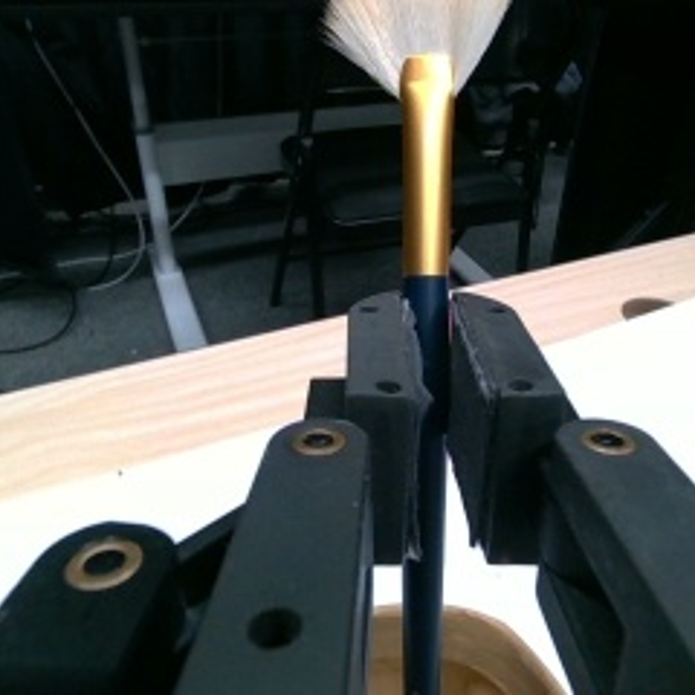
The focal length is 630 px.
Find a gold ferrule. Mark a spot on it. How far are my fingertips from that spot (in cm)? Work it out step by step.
Where the fingertips would meet: at (442, 383), depth ≈ 11.2 cm
Gold ferrule: at (430, 94), depth ≈ 9.6 cm
Forward = object depth - fingertip depth = 9.6 - 11.2 = -1.6 cm
Right of the fingertips ≈ -0.3 cm
Down from the fingertips ≈ -4.6 cm
Distance = sqrt(forward^2 + right^2 + down^2) = sqrt((-1.6)^2 + (-0.3)^2 + (-4.6)^2) = 4.9 cm
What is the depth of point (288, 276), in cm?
159.6
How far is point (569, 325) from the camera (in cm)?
39.8
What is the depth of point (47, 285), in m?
1.524
